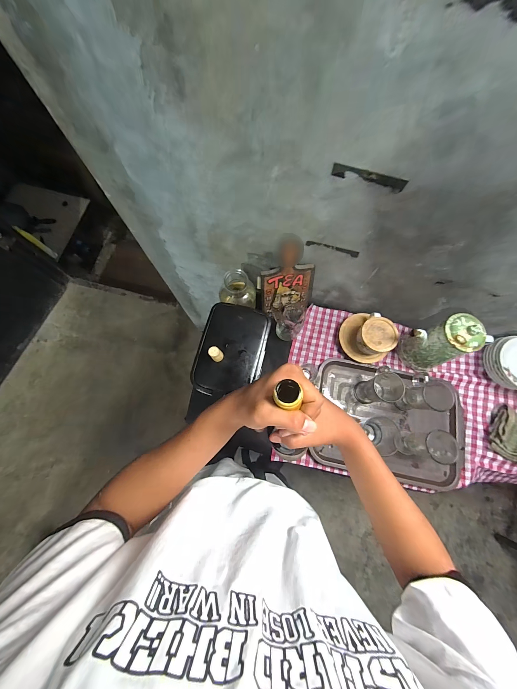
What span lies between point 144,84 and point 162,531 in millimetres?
581

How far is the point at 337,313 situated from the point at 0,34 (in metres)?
0.849

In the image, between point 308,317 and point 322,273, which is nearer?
point 322,273

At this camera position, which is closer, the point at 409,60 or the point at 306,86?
the point at 409,60

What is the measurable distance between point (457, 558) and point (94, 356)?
7.780 feet

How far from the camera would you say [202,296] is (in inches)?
41.33

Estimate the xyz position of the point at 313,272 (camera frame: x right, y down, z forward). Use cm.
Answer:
(15.1, -19.8, 68.0)

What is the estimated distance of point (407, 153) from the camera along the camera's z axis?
1.147ft

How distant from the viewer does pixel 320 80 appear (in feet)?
0.995

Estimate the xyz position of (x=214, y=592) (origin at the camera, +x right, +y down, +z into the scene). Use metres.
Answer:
(-0.037, 0.208, 0.207)

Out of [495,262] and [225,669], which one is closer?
[225,669]

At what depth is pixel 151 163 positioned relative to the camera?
0.484 metres

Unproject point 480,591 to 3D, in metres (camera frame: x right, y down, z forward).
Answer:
(1.152, 1.279, 1.279)

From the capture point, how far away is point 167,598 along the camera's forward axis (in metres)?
0.192

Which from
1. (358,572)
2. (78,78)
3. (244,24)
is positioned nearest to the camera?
(244,24)

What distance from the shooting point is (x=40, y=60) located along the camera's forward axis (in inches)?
14.15

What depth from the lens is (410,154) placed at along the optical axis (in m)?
0.351

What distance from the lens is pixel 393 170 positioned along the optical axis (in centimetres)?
37.6

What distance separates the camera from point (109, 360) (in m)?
1.589

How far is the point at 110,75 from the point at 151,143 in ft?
0.303

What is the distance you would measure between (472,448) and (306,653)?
30.47 inches

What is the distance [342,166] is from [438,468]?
774 millimetres

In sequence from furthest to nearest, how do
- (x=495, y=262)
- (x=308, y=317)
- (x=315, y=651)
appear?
(x=308, y=317) > (x=495, y=262) > (x=315, y=651)
